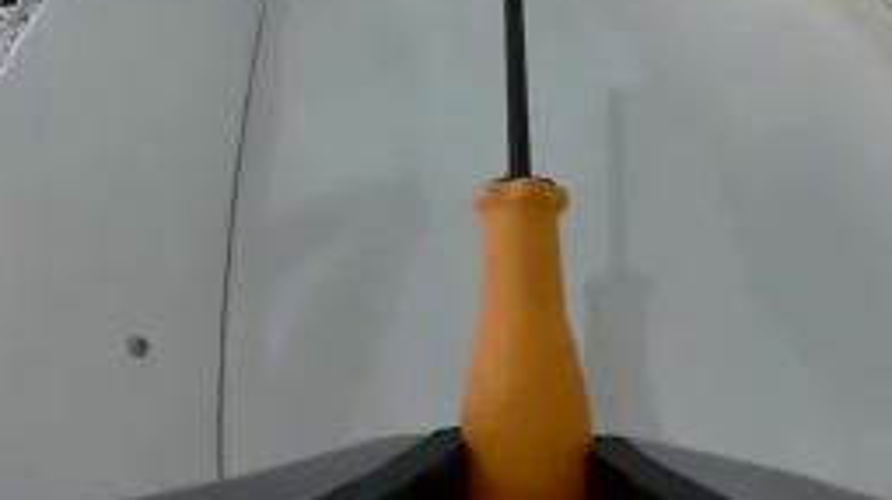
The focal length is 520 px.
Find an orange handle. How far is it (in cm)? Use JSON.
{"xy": [522, 424], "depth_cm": 9.8}
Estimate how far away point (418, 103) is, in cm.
21.6
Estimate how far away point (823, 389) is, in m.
0.117
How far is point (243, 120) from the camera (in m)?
0.249
